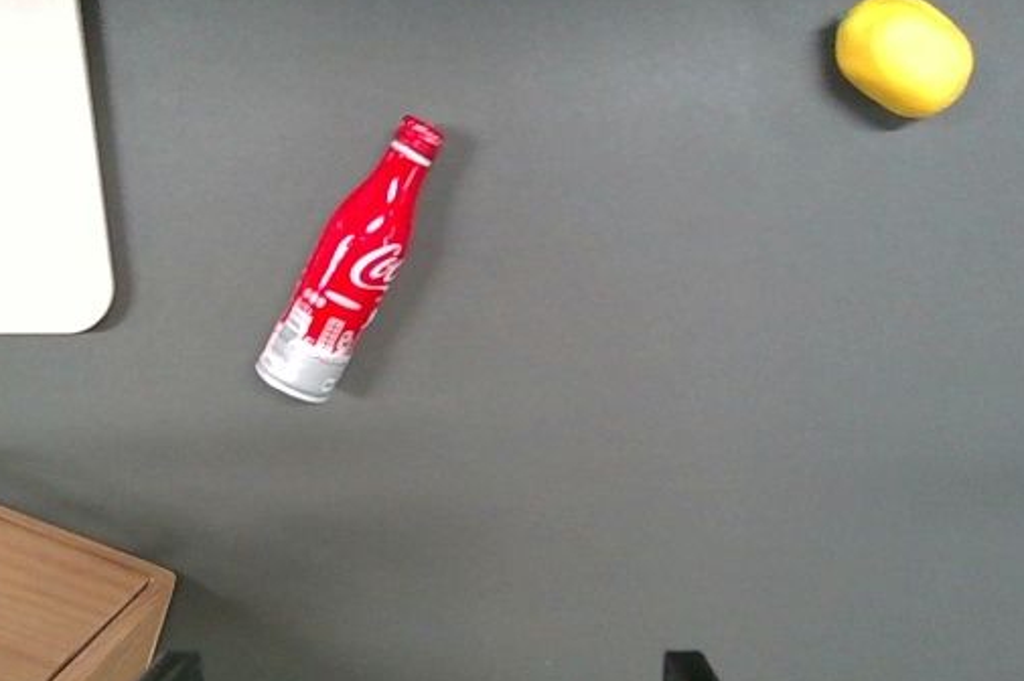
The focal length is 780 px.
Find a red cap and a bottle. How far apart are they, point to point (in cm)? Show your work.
Red cap: pixel (416, 132), depth ≈ 47.1 cm
Bottle: pixel (357, 256), depth ≈ 47.6 cm
Difference in the image plane ≈ 8.2 cm
Depth difference = 47.6 − 47.1 = 0.5 cm
Distance = √(difference in the image plane² + depth difference²) = √(8.2² + 0.5²) = 8.2 cm
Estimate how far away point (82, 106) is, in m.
0.506
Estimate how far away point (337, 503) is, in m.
0.566
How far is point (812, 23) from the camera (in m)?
0.478
